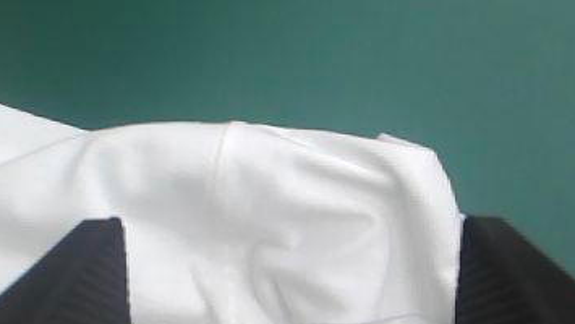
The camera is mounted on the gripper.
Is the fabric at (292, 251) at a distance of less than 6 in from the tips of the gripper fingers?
Nope.
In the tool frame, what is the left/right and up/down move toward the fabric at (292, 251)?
Right by 0.2 in, down by 4.9 in.
